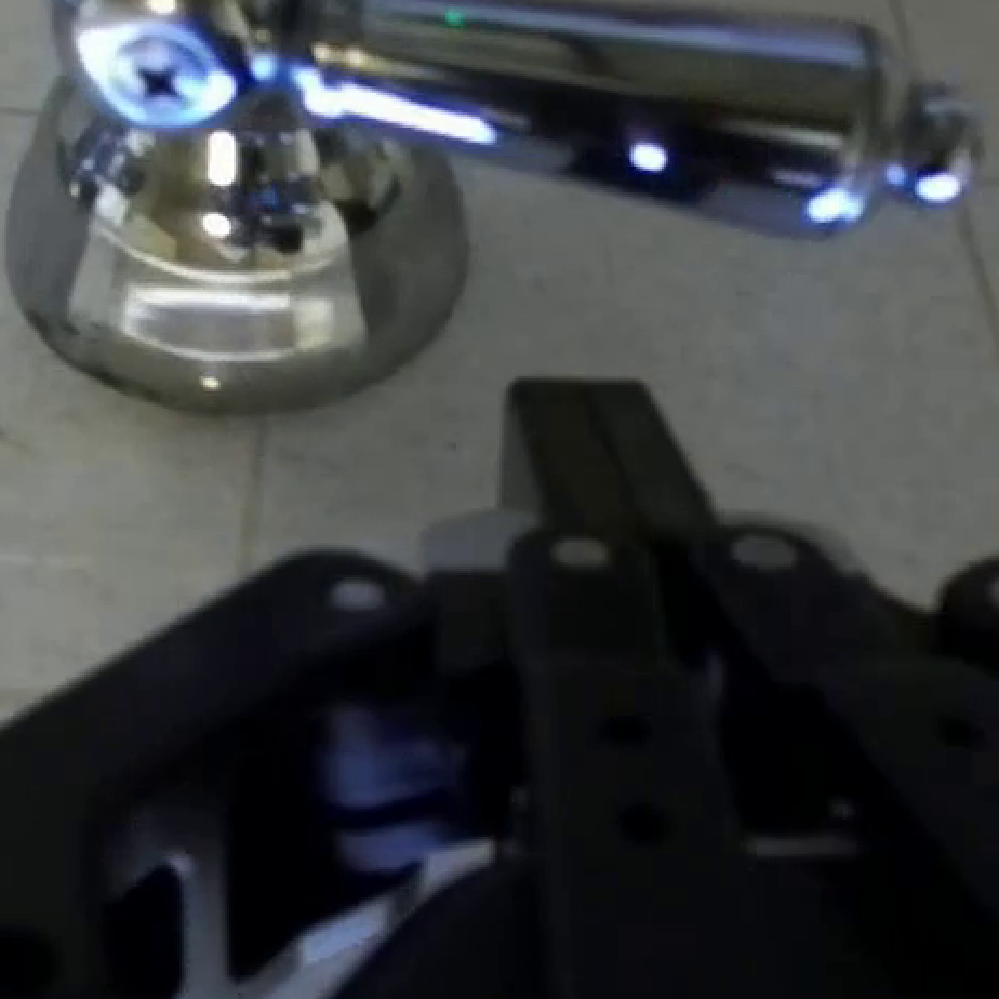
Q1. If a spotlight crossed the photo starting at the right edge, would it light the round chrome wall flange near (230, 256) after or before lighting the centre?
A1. after

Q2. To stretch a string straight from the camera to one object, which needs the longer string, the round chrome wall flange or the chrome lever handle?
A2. the round chrome wall flange

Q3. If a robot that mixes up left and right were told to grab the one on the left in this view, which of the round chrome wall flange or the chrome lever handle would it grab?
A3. the chrome lever handle

